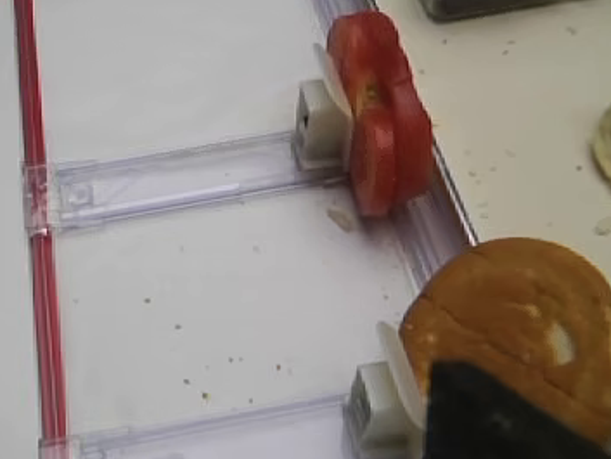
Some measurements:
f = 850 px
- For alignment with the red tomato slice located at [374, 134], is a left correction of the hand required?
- No.
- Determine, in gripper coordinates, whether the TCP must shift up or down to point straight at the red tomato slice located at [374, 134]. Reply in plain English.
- In gripper coordinates, pointing straight at the red tomato slice located at [374, 134] requires the gripper to move down.
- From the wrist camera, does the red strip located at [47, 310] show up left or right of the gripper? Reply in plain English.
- Relative to my fingers, the red strip located at [47, 310] is on my left.
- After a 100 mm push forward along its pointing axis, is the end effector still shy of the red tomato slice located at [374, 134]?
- Yes.
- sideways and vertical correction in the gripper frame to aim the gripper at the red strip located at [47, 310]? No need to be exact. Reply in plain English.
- To line the gripper up with the red strip located at [47, 310] in its own frame, it should move 0.06 m left and 0.10 m down.
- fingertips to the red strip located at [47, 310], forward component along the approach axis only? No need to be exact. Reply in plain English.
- The approach-axis offset between the TCP and the red strip located at [47, 310] is 0.23 m.
